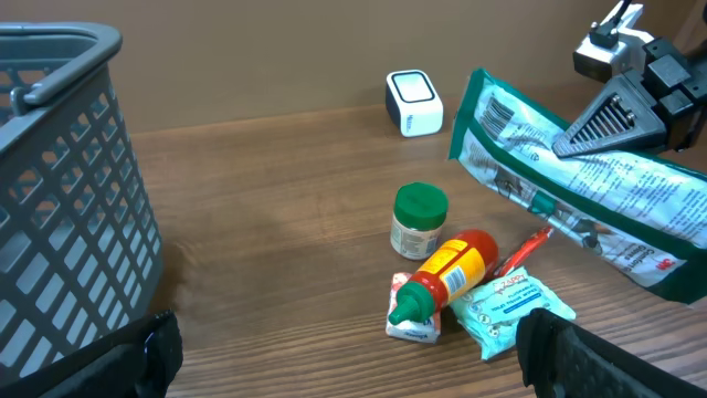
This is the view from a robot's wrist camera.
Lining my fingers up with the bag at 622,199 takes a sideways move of 232 millimetres to the right.
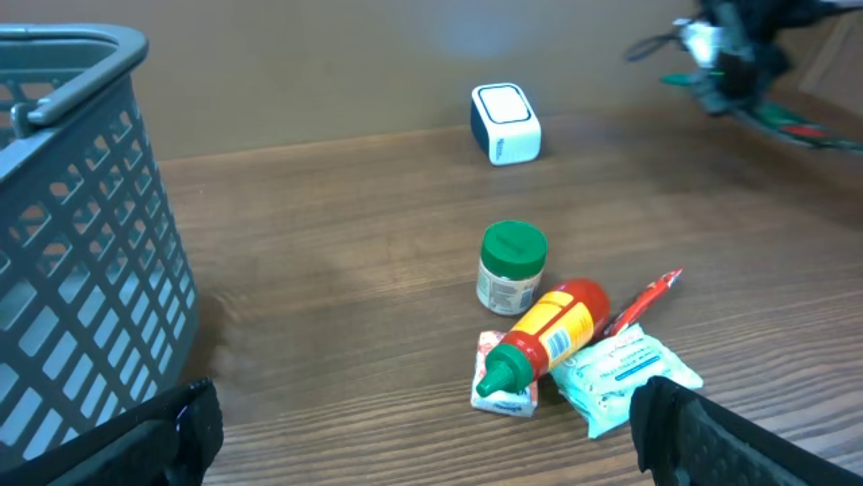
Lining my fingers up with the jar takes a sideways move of 81 millimetres to the right.
